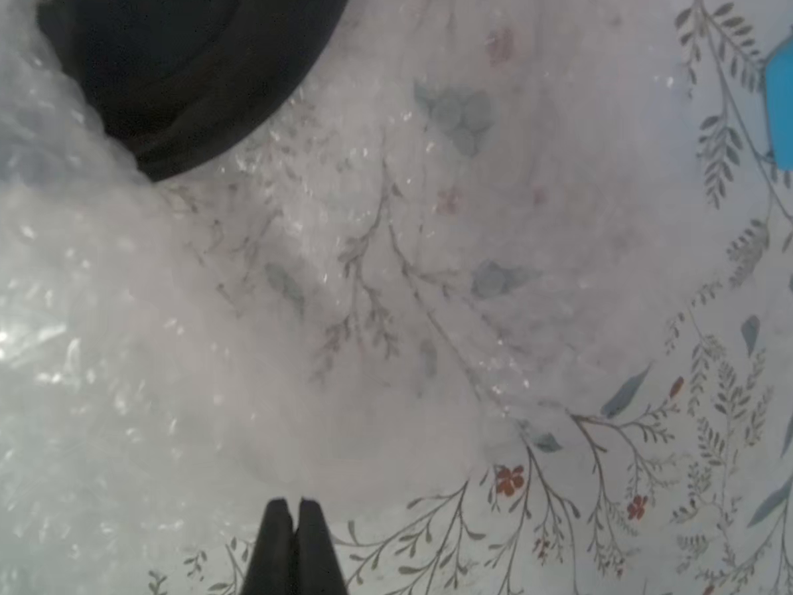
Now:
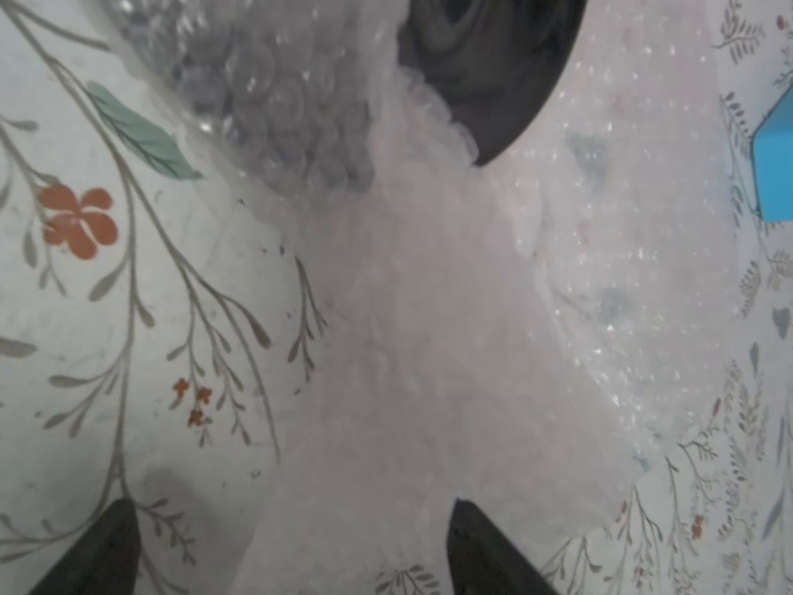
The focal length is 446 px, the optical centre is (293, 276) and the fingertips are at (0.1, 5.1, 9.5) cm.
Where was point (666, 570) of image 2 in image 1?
[585, 545]
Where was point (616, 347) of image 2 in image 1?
[501, 323]
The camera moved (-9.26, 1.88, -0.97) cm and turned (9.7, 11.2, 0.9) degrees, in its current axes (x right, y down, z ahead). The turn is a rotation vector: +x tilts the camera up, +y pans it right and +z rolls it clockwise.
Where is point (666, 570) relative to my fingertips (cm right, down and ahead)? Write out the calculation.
Same point in image 1: (585, 545)
Lens distortion: small
With the camera's turn undone = (585, 545) rotated by (-9.7, -11.2, -0.9) degrees = (504, 619)
Parallax in x = 504 - 666 = -162 px
Pixels from centre = 504 - 293 = 211 px
Depth = (focal length * move right - pixels from centre * move ahead) / parallax = (446 * (-9.26) - 211 * (-0.97)) / (-162) = (-4129.96 - (-204.67)) / (-162) = -3925.29 / (-162) = 24.2 cm
Right of the camera ~ 20.3 cm
Down from the camera ~ 15.0 cm
Offset = (right, down, depth) - fingertips = (20.3, 15.0, 24.2) - (0.1, 5.1, 9.5) = (20.2, 9.9, 14.7) cm
Would closing now pinch that exact spot? no
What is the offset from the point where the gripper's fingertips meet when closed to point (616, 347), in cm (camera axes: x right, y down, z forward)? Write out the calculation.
Same point in image 1: (501, 323)
Lens distortion: small
With the camera's turn undone = (501, 323) rotated by (-9.7, -11.2, -0.9) degrees = (408, 393)
Parallax in x = 408 - 616 = -208 px
Pixels from centre = 408 - 293 = 115 px
Depth = (focal length * move right - pixels from centre * move ahead) / parallax = (446 * (-9.26) - 115 * (-0.97)) / (-208) = (-4129.96 - (-111.55)) / (-208) = -4018.41 / (-208) = 19.3 cm
Right of the camera ~ 14.0 cm
Down from the camera ~ 2.9 cm
Offset = (right, down, depth) - fingertips = (14.0, 2.9, 19.3) - (0.1, 5.1, 9.5) = (13.9, -2.2, 9.8) cm
Would closing now pinch that exact spot? no
